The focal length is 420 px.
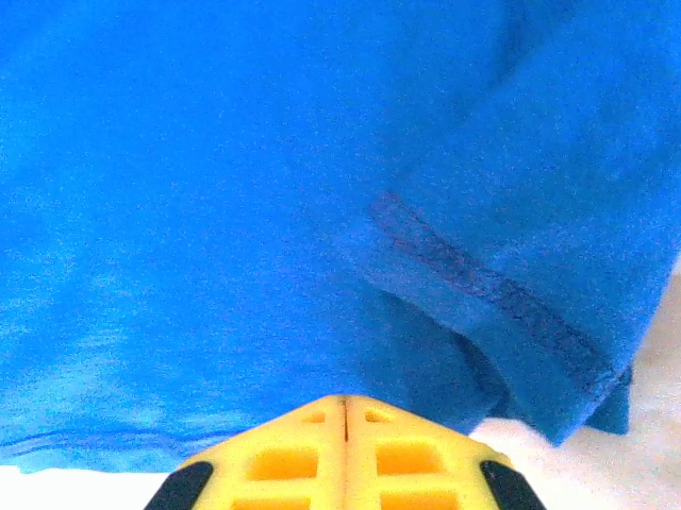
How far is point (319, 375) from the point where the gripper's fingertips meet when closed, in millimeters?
29

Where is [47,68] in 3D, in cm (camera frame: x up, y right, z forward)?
(7.5, -11.4, 16.1)

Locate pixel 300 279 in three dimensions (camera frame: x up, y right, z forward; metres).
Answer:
(-0.006, -0.012, 0.122)

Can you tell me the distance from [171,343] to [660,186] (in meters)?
0.142

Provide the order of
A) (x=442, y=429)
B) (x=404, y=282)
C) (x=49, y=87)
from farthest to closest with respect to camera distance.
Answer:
1. (x=49, y=87)
2. (x=404, y=282)
3. (x=442, y=429)

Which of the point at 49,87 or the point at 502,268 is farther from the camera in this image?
the point at 49,87

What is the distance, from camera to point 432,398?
0.106 meters

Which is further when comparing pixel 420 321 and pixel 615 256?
pixel 420 321

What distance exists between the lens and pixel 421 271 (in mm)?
91

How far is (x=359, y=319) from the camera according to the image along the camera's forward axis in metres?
0.115

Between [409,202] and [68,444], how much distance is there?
0.184 m

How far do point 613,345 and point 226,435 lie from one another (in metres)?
0.114

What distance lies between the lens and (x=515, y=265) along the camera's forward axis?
8.4 cm

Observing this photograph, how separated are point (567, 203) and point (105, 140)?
15.4cm

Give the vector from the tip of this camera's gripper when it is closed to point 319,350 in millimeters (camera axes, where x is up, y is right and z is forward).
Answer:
(9, -7, 27)

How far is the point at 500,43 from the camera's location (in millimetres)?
95

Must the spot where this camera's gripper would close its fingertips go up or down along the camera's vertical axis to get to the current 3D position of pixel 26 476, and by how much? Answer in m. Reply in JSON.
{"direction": "down", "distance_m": 0.068}

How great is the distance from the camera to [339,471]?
6.2 centimetres

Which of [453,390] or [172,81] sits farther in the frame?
[172,81]

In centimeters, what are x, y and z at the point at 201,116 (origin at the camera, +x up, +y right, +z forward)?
(4.6, -4.5, 13.4)

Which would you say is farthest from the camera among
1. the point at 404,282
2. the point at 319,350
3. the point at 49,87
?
the point at 49,87

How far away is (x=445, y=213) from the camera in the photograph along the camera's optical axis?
86mm

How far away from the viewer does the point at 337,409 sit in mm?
81

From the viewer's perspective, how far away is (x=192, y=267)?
0.139m

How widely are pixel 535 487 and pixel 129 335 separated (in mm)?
139

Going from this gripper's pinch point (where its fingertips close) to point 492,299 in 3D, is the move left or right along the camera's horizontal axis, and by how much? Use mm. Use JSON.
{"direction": "right", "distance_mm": 31}

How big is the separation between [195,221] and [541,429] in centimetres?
11.4
